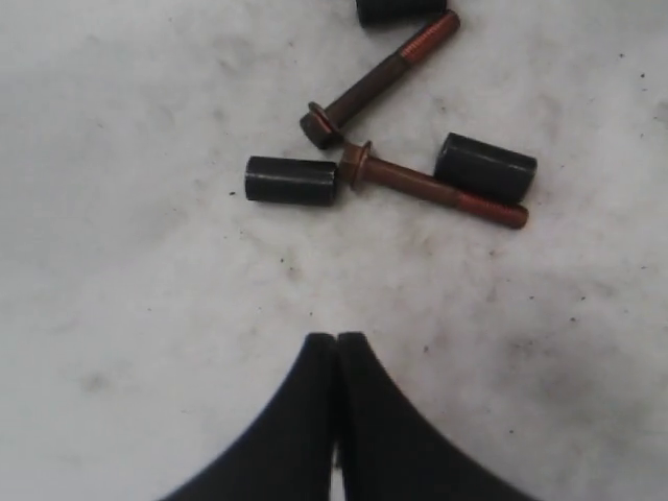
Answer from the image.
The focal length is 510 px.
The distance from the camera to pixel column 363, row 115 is 0.208 meters.
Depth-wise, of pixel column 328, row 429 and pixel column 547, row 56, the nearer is pixel column 328, row 429.
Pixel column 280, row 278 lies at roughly 0.206 meters from the camera.
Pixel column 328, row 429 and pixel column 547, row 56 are 0.181 meters apart.
